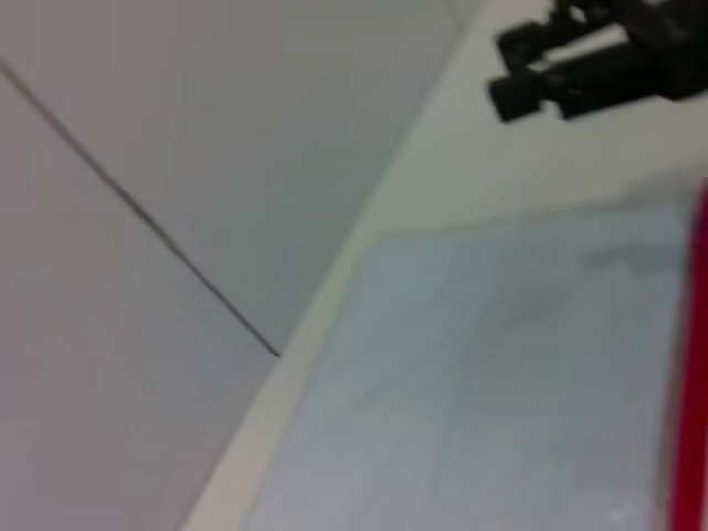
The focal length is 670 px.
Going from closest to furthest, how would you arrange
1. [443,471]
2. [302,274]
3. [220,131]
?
1. [443,471]
2. [220,131]
3. [302,274]

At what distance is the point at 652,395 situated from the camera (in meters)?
0.337

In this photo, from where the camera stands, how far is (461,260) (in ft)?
1.540

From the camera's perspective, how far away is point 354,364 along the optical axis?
17.94 inches

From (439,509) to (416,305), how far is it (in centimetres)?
14.8

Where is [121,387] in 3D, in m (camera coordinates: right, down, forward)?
(-0.131, 0.070, 0.394)

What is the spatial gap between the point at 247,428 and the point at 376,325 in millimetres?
113

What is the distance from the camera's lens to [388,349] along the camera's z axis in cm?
44.9

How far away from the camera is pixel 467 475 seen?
358mm

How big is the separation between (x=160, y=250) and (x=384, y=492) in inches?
7.58

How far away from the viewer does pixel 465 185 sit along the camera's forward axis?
1.717ft

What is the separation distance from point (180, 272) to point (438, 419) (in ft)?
0.592

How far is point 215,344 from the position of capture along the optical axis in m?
0.448

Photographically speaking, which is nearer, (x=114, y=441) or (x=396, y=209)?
(x=114, y=441)

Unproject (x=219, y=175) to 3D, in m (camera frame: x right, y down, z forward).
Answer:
(-0.082, -0.060, 0.437)

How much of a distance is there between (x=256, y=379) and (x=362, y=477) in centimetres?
12.0

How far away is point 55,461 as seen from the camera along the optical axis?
36.7 centimetres

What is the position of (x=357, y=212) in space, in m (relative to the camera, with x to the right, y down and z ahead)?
(0.009, -0.046, 0.553)

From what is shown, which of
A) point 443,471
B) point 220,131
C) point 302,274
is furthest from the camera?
point 302,274

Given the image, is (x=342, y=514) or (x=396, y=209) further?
(x=396, y=209)

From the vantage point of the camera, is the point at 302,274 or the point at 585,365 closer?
the point at 585,365

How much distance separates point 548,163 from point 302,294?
20.4 cm

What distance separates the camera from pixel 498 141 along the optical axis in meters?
0.537
